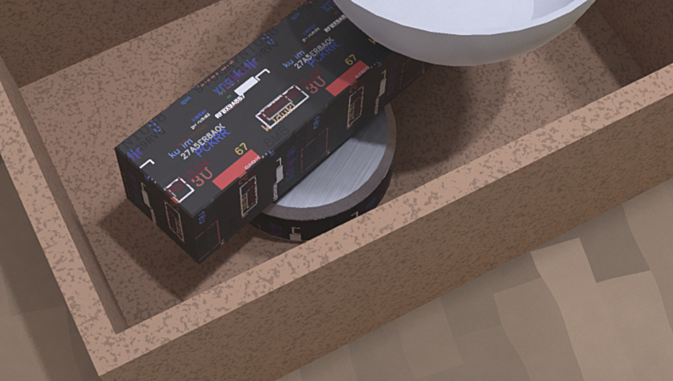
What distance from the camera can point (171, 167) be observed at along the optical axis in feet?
1.386

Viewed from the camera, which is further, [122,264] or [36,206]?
[122,264]

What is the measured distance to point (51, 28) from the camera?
1.673 feet

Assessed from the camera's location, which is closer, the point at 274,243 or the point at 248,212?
the point at 248,212

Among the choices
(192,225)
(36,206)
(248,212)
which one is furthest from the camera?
(248,212)

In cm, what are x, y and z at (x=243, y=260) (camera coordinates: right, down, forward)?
(-4.3, 3.2, 50.2)

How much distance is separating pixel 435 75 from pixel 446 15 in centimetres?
8.4

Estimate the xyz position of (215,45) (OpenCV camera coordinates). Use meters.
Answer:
(-0.061, -0.073, 0.547)

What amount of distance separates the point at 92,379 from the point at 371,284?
0.143 metres

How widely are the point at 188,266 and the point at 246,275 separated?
13.1cm

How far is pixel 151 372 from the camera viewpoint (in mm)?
386

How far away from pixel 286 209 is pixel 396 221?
101mm

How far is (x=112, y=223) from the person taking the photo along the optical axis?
509 mm

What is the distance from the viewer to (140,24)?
0.541 metres

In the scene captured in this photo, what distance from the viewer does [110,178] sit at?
1.700 ft

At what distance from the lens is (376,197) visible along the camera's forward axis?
0.495 meters

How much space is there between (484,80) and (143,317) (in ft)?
0.662

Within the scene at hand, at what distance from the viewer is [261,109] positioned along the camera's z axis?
43.8 cm

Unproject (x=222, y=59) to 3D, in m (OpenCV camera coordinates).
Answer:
(-0.057, -0.065, 0.544)

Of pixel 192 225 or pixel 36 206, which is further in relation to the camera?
pixel 192 225

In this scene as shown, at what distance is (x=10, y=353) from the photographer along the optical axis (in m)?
0.488

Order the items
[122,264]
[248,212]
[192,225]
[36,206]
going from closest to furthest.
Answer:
[36,206] → [192,225] → [248,212] → [122,264]

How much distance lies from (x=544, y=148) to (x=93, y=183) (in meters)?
0.228
